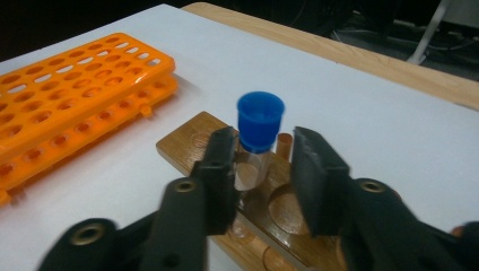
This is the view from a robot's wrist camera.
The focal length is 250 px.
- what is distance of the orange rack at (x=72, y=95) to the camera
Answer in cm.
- 22.5 cm
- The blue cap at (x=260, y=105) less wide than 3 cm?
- yes
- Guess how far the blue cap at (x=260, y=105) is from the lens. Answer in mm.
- 78 mm
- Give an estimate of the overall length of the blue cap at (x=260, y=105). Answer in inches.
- 0.8 in
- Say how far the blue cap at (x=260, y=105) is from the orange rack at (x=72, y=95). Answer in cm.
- 21.9 cm
